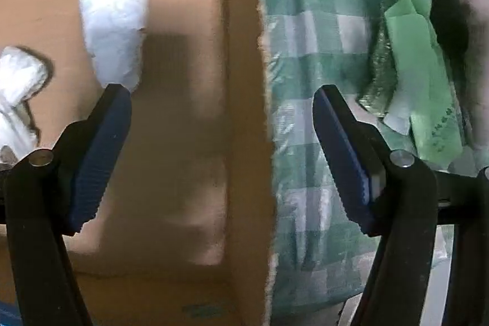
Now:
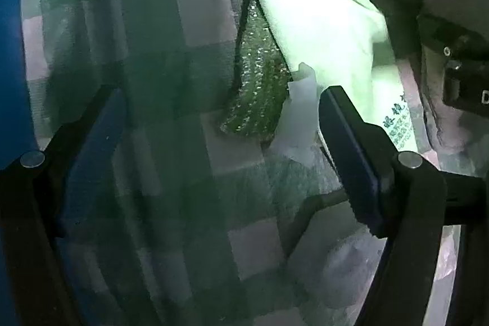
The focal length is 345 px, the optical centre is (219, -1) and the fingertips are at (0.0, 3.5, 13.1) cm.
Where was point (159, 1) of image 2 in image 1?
[329, 23]
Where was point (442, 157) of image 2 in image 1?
[475, 152]
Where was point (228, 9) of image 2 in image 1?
[364, 36]
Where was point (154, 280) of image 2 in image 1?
[305, 215]
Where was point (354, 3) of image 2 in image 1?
[433, 41]
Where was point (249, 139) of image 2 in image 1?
[373, 114]
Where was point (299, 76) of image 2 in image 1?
[402, 80]
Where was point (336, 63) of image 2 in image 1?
[423, 76]
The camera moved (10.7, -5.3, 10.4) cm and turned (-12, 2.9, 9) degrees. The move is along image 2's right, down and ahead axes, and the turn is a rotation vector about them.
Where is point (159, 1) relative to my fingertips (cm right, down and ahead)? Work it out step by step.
Match in image 1: (329, 23)
Lens distortion: small
Corrected for the turn = (329, 23) rotated by (12, -2.9, -9) degrees = (308, -65)
Disparity in x = 308 - 159 = 149 px
Pixels from centre = 308 - 219 = 89 px
Depth = (focal length × move right - pixels from centre × move ahead) / disparity = (345 × 10.7 - 89 × 10.4) / 149 = (3691.5 - 925.6) / 149 = 2765.9 / 149 = 18.6 cm
Right of the camera = (x - centre x) × depth / focal length = (159 - 219) × 18.6 / 345 = -3.2 cm
Down from the camera = (y - centre y) × depth / focal length = (1 - (-1)) × 18.6 / 345 = 0.1 cm
Offset = (right, down, depth) - fingertips = (-3.2, 0.1, 18.6) - (0.0, 3.5, 13.1) = (-3.2, -3.4, 5.5) cm
Would closing now pinch that exact spot? no
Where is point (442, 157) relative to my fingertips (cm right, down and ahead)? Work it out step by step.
Match in image 1: (475, 152)
Lens distortion: significant, but it mostly cancels in the depth
Corrected for the turn = (475, 152) rotated by (12, -2.9, -9) degrees = (450, 32)
Disparity in y = 32 - 157 = -125 px
Pixels from centre = 32 - (-1) = 33 px
Depth = (focal length × move down - pixels from centre × move ahead) / disparity = (345 × (-5.3) - 33 × 10.4) / (-125) = (-1828.5 - 343.2) / (-125) = -2171.7 / (-125) = 17.4 cm
Right of the camera ≈ 14.6 cm
Down from the camera ≈ 10.4 cm
Offset = (right, down, depth) - fingertips = (14.6, 10.4, 17.4) - (0.0, 3.5, 13.1) = (14.6, 6.9, 4.3) cm
Would closing now pinch that exact spot? no
